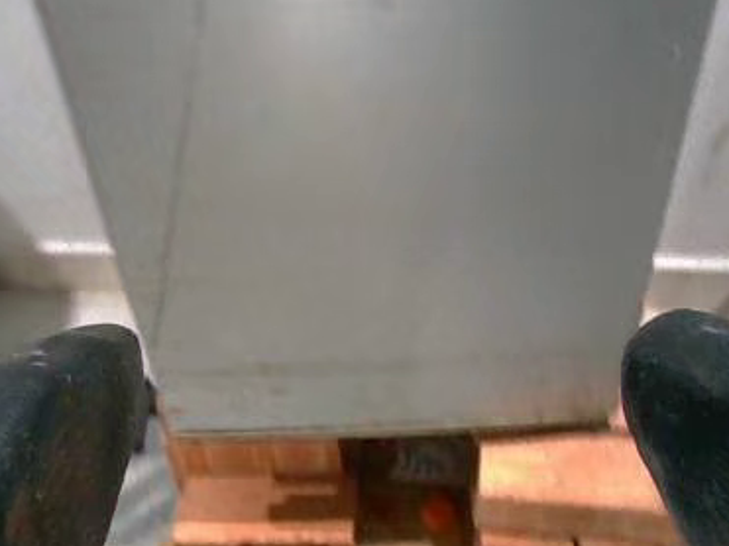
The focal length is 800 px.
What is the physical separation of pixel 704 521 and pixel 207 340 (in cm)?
65.7

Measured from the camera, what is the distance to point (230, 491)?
898mm

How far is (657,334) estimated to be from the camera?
97mm

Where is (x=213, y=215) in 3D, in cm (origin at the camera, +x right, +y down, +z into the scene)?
(-11.9, -4.5, 62.4)

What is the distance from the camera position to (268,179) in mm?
602

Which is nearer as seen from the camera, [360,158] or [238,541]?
[360,158]

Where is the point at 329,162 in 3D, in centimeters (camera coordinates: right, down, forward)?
(-2.7, -8.1, 59.4)

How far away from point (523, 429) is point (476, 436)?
4.8 cm

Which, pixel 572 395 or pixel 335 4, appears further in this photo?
pixel 572 395

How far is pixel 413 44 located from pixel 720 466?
488 millimetres

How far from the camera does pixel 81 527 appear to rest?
7.7cm

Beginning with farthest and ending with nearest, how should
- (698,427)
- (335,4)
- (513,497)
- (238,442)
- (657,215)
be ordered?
1. (238,442)
2. (513,497)
3. (657,215)
4. (335,4)
5. (698,427)

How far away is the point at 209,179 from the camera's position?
603 mm

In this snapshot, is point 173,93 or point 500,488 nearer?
point 173,93

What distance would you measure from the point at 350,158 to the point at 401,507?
1.652 ft

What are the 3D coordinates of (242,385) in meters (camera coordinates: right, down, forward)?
(-0.117, 0.108, 0.754)

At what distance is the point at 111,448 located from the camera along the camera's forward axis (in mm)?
86

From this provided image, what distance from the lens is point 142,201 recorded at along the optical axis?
61.6 centimetres

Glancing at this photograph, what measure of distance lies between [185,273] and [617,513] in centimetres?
45.5

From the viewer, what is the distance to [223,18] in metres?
0.525

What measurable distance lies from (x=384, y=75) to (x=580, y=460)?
1.419ft

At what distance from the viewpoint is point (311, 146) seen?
1.920 ft

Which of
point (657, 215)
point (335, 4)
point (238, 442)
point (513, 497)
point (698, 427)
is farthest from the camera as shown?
point (238, 442)
